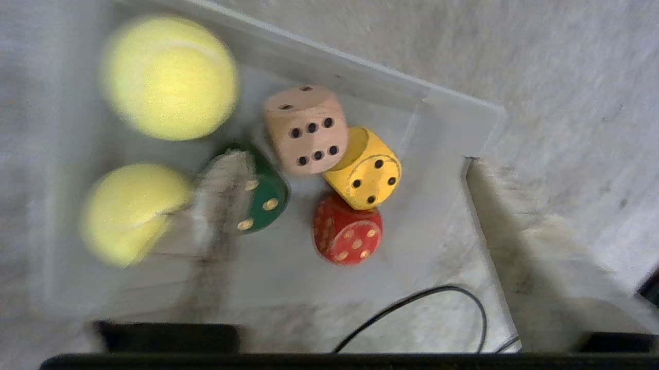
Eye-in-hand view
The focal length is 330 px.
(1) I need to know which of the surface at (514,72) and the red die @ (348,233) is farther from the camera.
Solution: surface at (514,72)
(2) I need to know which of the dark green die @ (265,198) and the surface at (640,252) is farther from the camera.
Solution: surface at (640,252)
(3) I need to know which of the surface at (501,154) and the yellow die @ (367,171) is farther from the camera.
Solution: surface at (501,154)
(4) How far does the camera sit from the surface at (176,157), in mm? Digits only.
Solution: 232
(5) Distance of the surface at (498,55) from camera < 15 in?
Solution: yes
